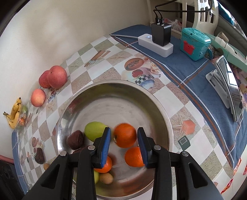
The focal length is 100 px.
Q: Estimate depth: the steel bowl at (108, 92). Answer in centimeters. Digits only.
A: 20.2
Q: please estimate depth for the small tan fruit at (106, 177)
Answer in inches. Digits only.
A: 5.2
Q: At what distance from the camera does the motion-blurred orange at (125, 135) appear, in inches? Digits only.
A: 4.5
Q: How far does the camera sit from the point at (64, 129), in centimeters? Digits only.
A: 19.2
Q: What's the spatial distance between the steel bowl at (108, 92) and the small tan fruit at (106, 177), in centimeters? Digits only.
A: 17.5
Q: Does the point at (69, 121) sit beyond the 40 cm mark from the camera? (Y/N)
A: N
